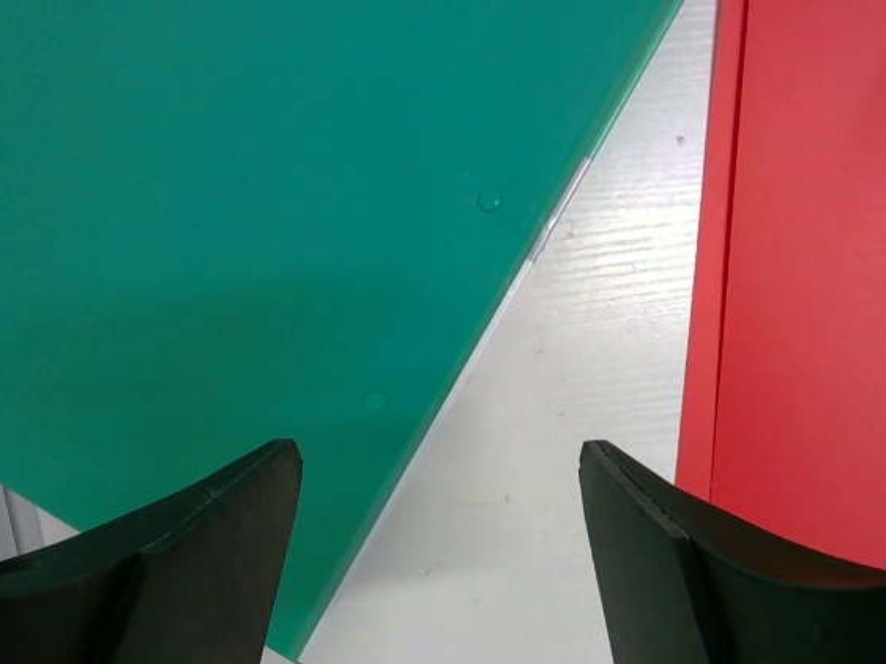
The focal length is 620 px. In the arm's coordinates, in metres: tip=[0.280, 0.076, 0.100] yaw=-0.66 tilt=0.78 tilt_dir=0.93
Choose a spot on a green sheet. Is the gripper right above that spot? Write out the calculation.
Green sheet: at (248, 221)
Going straight down, the gripper lands at: (453, 399)
Offset right in the picture ≈ -0.076 m
Offset up in the picture ≈ 0.070 m
Picture right, in the arm's axes = (cos(yaw), sin(yaw)) = (cos(-0.66), sin(-0.66)) = (0.790, -0.613)
Picture up, in the arm's axes = (-sin(yaw), cos(yaw)) = (0.613, 0.790)
Move = offset right × picture right + offset up × picture up = -0.076 × (0.790, -0.613) + 0.070 × (0.613, 0.790) = (-0.017, 0.102) m
Goal = tip + move = (0.280, 0.076) + (-0.017, 0.102) = (0.263, 0.178) m
Distance to move = √((-0.017)² + 0.102²) = 0.103 m
Lined up (within 0.02 m)? 0.103 ≥ 0.02, so no
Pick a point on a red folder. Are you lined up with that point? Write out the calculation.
Red folder: at (823, 410)
Going straight down, the gripper lands at: (453, 399)
Offset right in the picture ≈ 0.149 m
Offset up in the picture ≈ -0.005 m
Picture right, in the arm's axes = (cos(yaw), sin(yaw)) = (cos(-0.66), sin(-0.66)) = (0.790, -0.613)
Picture up, in the arm's axes = (-sin(yaw), cos(yaw)) = (0.613, 0.790)
Move = offset right × picture right + offset up × picture up = 0.149 × (0.790, -0.613) + (-0.005) × (0.613, 0.790) = (0.115, -0.095) m
Goal = tip + move = (0.280, 0.076) + (0.115, -0.095) = (0.395, -0.019) m
Distance to move = √(0.115² + (-0.095)²) = 0.149 m
Lined up (within 0.02 m)? 0.149 ≥ 0.02, so no
